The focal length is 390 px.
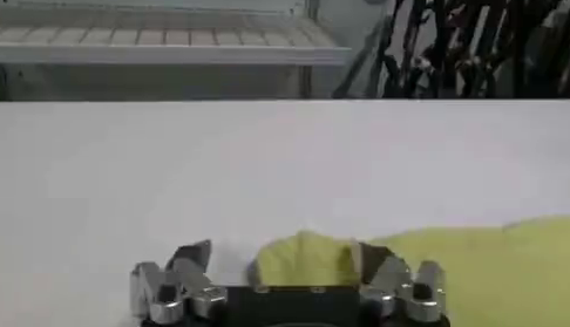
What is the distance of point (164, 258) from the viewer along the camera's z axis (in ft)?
0.703

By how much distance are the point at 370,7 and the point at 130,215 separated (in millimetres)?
1111

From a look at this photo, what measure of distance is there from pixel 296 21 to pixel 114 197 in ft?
3.127

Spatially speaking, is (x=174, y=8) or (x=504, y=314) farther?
(x=174, y=8)

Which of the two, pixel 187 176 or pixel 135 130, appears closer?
pixel 187 176

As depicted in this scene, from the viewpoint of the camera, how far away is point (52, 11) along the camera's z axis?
95.0 centimetres

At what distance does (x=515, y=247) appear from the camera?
253mm

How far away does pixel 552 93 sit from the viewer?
120.2 cm

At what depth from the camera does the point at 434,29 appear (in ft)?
3.228

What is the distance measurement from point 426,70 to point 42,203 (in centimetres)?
96.8

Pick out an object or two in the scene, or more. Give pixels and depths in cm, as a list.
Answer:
- green fabric [306,259]: 22.0 cm

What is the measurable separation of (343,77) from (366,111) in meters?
0.941

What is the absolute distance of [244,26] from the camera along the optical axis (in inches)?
39.36

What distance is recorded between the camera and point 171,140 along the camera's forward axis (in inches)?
12.89

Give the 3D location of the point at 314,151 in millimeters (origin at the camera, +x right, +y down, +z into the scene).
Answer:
(25, -10, 336)

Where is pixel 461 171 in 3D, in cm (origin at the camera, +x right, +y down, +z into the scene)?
(14.6, 0.7, 33.2)

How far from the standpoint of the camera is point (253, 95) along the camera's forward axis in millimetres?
1264

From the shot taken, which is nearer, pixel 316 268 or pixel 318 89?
pixel 316 268
